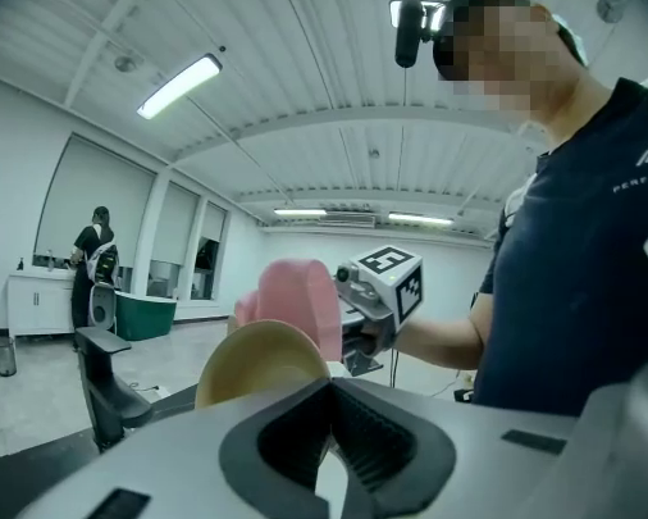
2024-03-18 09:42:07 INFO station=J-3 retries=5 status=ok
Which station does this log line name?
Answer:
The log line names station J-3.
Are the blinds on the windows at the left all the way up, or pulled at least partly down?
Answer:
They are pulled at least partly down.
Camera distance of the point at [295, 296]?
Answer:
14 cm
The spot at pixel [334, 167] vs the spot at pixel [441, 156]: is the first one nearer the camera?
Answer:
no
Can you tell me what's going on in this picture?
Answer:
In a white room with a ribbed ceiling, a person in a dark shirt holds a device with black-and-white square markers near a tan bowl and a pink object, while someone else stands at a white cabinet in the background.
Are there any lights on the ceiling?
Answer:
Yes, there are.
